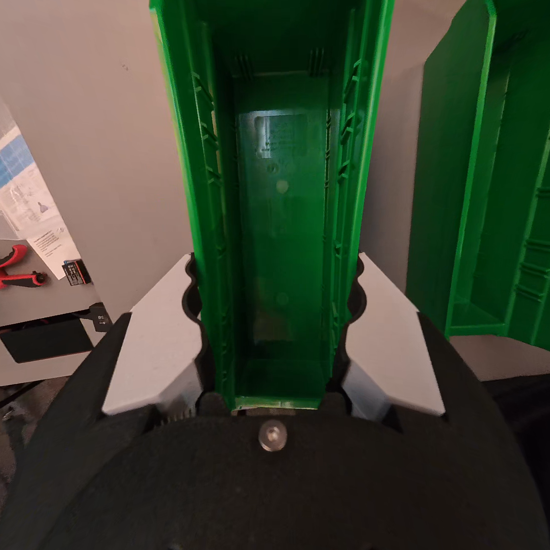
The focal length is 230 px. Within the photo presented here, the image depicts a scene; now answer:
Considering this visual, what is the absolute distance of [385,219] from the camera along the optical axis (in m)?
0.275

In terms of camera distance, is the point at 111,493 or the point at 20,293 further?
the point at 20,293

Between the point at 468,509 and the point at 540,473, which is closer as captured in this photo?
the point at 468,509

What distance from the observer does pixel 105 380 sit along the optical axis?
64 millimetres

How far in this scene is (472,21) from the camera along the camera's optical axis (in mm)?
155

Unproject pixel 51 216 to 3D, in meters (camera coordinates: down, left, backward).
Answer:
(-0.128, 0.491, -0.507)

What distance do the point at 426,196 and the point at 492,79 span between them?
0.128m

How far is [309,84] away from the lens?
172 mm

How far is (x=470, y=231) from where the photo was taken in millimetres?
270

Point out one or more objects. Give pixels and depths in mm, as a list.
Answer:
- small black block (76, 272): 523 mm
- green bin (280, 238): 200 mm

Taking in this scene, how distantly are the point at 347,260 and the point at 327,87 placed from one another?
0.456 feet

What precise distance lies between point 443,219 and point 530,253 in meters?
0.102

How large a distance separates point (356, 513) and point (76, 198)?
0.394 metres

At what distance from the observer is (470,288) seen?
0.952ft

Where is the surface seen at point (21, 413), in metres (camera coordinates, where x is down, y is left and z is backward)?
(1.010, 1.847, -1.682)

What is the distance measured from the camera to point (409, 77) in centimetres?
23.3

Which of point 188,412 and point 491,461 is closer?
point 491,461

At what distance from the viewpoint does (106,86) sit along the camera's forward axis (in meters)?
0.255
